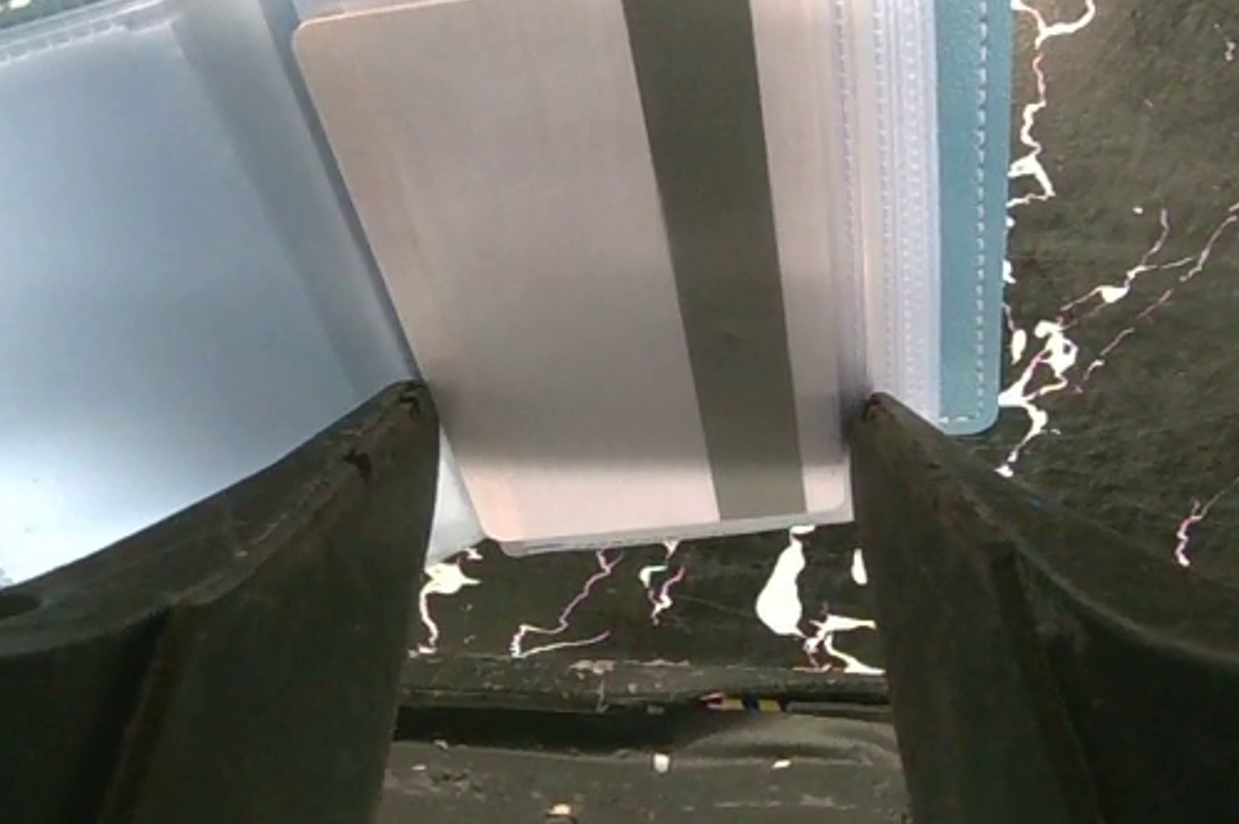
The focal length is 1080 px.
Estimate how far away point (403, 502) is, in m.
0.133
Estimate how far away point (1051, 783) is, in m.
0.077
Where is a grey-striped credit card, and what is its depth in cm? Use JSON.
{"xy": [584, 135], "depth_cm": 11.8}
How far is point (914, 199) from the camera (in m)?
0.141
